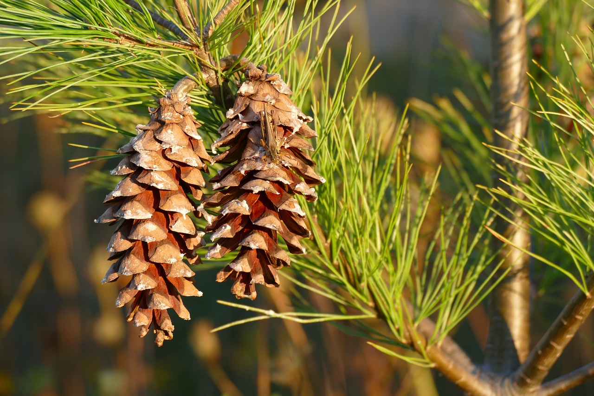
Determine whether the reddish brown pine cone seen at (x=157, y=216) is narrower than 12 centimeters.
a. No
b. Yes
b
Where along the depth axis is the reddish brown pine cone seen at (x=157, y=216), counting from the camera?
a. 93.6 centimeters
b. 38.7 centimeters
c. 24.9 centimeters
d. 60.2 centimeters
b
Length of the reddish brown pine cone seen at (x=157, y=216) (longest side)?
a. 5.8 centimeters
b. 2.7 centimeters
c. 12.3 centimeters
c
